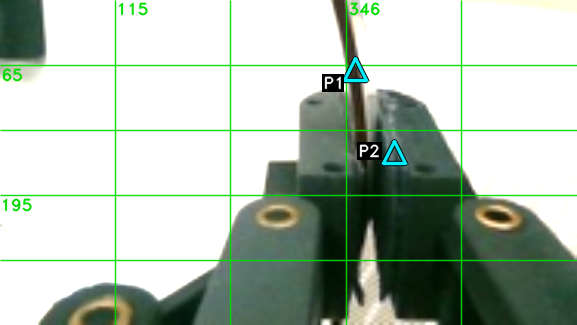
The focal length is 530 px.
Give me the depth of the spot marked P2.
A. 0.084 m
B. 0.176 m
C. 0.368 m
A. 0.084 m
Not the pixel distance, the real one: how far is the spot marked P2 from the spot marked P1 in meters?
0.016 m
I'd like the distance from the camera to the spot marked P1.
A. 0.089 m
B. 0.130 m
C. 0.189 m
A. 0.089 m
